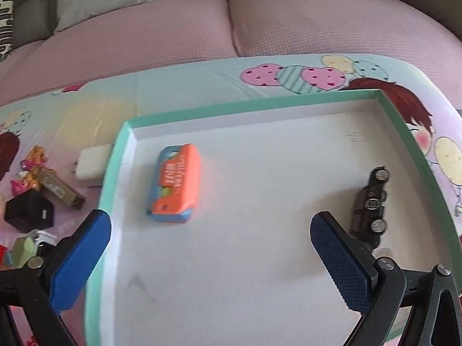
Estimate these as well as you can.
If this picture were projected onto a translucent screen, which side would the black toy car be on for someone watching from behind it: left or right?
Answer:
Left.
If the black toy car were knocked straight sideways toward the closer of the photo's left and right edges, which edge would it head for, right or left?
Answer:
Right.
